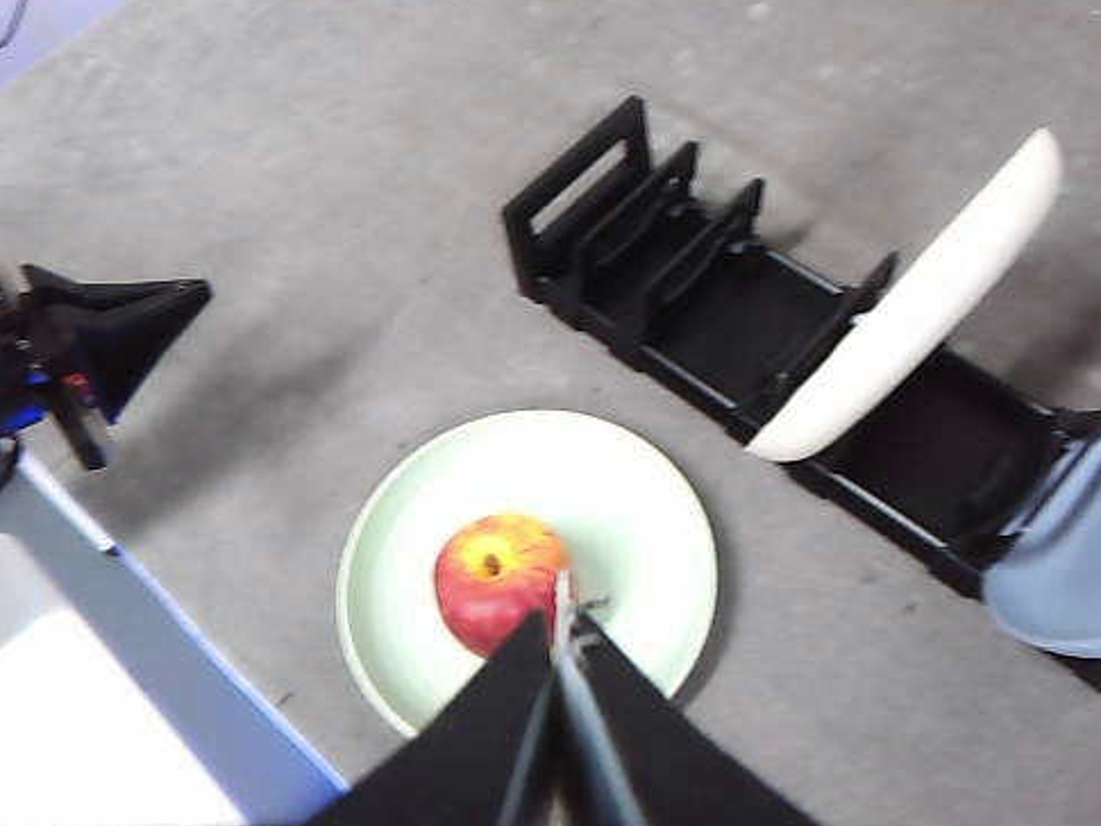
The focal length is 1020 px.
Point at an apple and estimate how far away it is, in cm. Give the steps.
Location: (500, 566)
Endpoints: (439, 602), (568, 557)
Span in the image = √((568 − 439)² + (602 − 557)²) = 137 px
Real span ≈ 6.8 cm
Distance = focal length × real span / span in the image = 1020 × 6.8 / 137 = 50.6 cm
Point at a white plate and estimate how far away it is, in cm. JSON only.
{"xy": [625, 511], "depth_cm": 57.4}
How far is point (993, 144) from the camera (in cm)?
68.3
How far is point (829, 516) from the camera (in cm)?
56.6
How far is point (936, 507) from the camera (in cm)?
55.3
